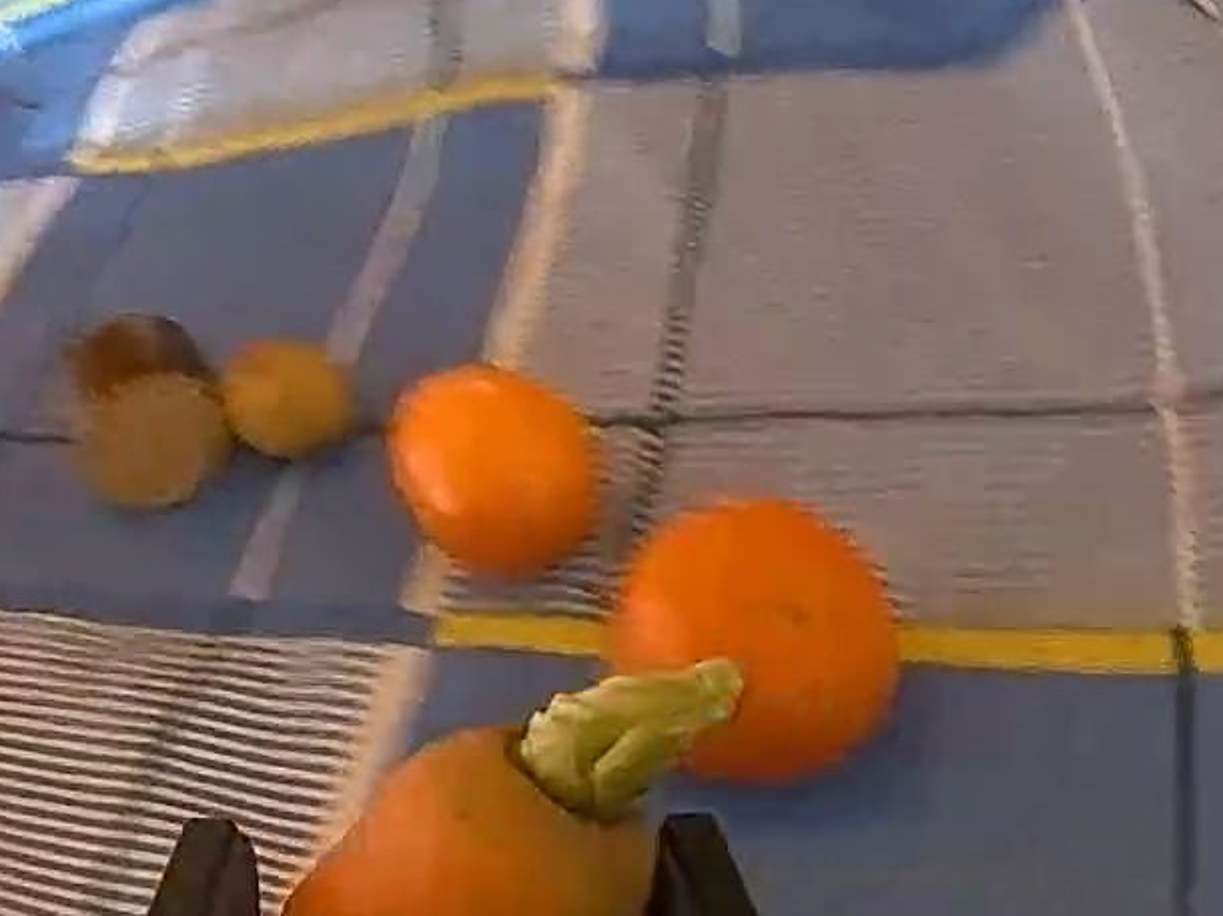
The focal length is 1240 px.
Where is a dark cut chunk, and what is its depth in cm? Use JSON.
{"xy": [143, 415], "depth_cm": 25.1}
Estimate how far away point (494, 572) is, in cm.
21.5
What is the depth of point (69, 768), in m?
0.229
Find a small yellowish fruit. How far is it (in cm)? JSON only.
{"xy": [287, 399], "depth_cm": 24.7}
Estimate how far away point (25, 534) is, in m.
0.278
